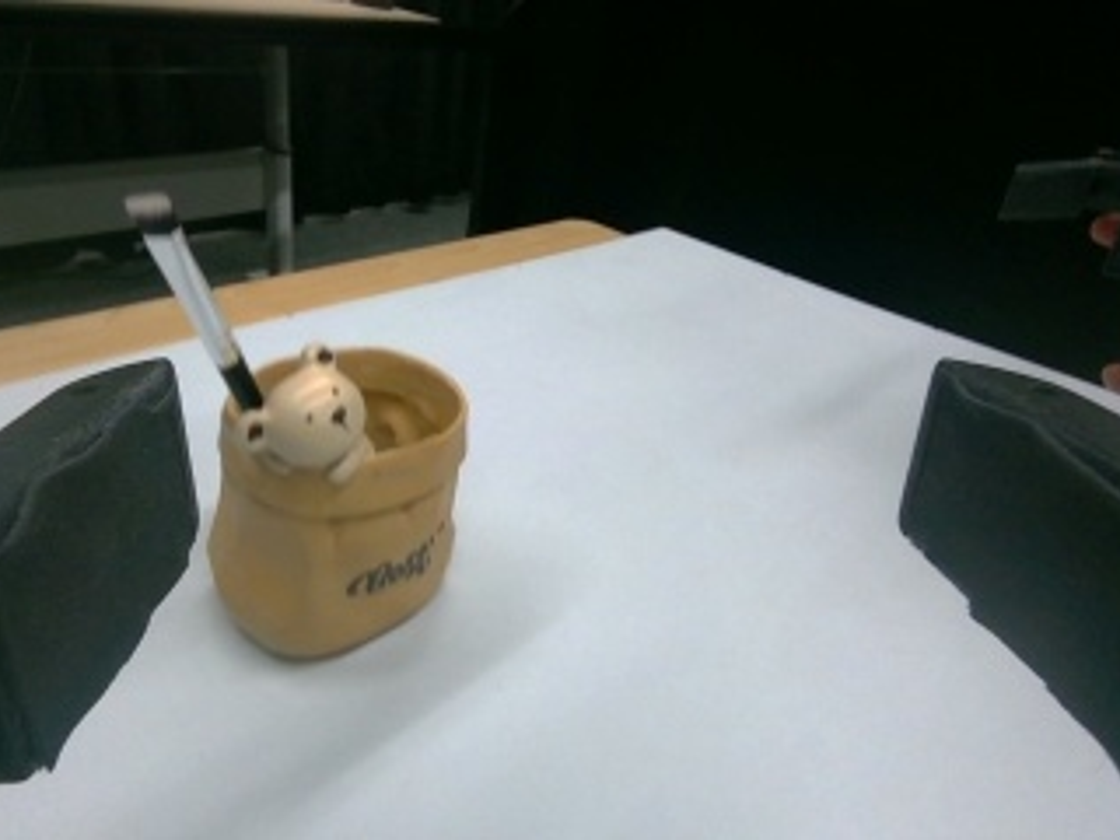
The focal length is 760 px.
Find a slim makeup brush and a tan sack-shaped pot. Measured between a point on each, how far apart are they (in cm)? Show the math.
Slim makeup brush: at (176, 260), depth ~ 17.3 cm
Tan sack-shaped pot: at (330, 551), depth ~ 22.7 cm
Difference in the image plane ~ 7.9 cm
Depth difference = 22.7 - 17.3 = 5.4 cm
Straight-line distance = sqrt(difference in the image plane**2 + depth difference**2) = sqrt(7.9**2 + 5.4**2) = 9.6 cm
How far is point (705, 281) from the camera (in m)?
0.618
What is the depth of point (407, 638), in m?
0.265
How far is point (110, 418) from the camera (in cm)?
7.4
